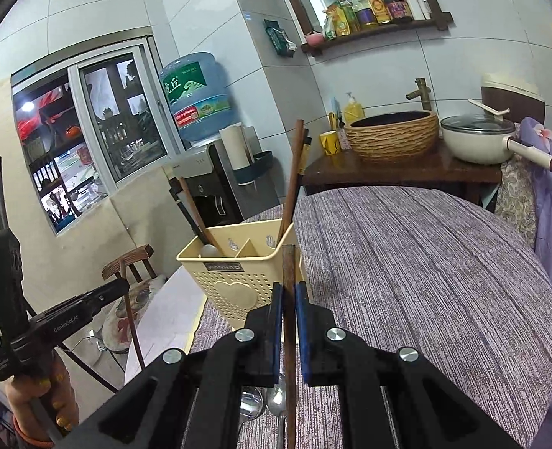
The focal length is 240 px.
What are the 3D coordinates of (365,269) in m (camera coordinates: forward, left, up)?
(0.359, -0.144, -0.072)

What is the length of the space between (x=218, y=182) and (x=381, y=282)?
2.391 ft

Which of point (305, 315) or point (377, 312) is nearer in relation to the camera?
point (305, 315)

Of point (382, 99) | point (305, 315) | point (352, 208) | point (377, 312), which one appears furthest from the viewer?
point (382, 99)

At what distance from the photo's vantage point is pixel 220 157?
0.87 metres

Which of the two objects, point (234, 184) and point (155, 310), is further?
point (234, 184)

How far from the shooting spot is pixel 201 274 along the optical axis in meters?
0.27

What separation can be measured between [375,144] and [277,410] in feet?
2.52

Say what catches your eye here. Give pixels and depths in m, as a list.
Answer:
- cream perforated utensil holder (234,283): 0.253 m
- white pot (480,137): 0.439 m
- table (422,272): 0.306 m

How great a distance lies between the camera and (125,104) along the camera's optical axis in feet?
2.94

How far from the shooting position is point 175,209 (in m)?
1.08

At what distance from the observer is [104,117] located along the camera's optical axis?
32.24 inches

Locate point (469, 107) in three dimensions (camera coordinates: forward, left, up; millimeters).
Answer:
(684, -856, 534)

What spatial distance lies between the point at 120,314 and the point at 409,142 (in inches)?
45.18

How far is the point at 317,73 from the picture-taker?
104.6 centimetres

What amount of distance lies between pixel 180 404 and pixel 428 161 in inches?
33.32

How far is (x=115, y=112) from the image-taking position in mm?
867

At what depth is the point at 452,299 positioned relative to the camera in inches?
9.50
